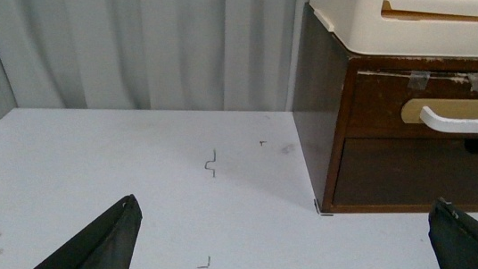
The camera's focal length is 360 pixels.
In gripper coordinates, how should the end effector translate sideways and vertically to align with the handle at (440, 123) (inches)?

It's 7.7 in to the right and 4.5 in down.

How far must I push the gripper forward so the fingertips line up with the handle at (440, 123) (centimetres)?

The handle at (440, 123) is 24.2 cm ahead.

